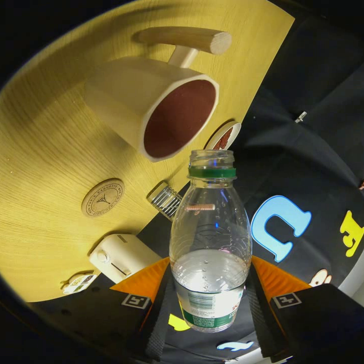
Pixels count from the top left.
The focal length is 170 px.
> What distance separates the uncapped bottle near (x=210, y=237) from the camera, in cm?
9.5
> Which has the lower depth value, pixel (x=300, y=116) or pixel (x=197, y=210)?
pixel (x=197, y=210)
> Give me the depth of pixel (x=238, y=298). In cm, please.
9.4
